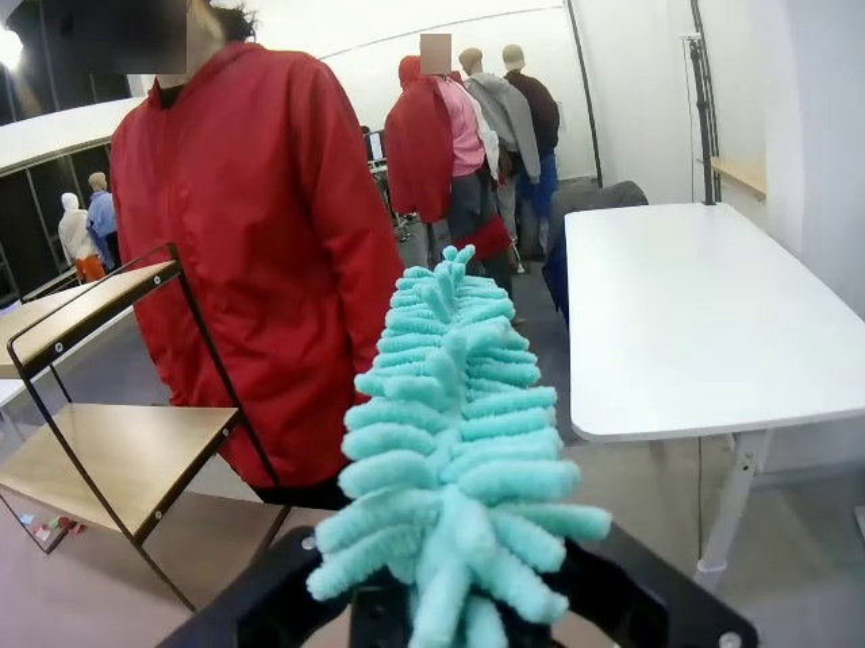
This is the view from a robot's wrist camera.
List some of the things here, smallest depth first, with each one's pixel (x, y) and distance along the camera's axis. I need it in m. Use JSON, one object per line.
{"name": "red jacket", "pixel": [266, 195], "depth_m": 0.612}
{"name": "black metal stand", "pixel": [695, 50], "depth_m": 1.207}
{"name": "wooden wall shelf", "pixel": [750, 176], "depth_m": 1.735}
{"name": "red jacket", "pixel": [419, 155], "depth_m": 2.129}
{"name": "mannequin", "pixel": [439, 170], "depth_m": 2.191}
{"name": "gray hoodie", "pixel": [504, 108], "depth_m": 2.775}
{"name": "mannequin", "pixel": [504, 108], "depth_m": 2.775}
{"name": "mannequin", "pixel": [535, 197], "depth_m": 3.280}

